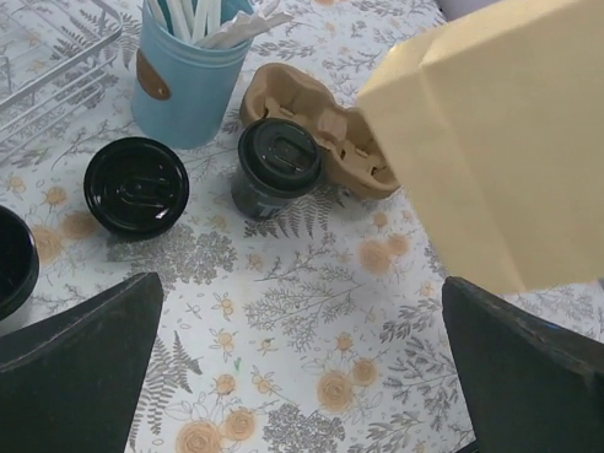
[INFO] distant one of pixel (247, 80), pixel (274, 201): Pixel (247, 80).
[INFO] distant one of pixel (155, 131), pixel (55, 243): Pixel (155, 131).
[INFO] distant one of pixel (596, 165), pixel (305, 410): Pixel (305, 410).
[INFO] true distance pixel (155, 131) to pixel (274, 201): 16.5cm.
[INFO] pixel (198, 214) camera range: 53.2cm.
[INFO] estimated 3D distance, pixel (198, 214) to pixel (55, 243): 14.4cm.
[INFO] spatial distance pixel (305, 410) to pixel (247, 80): 41.9cm.
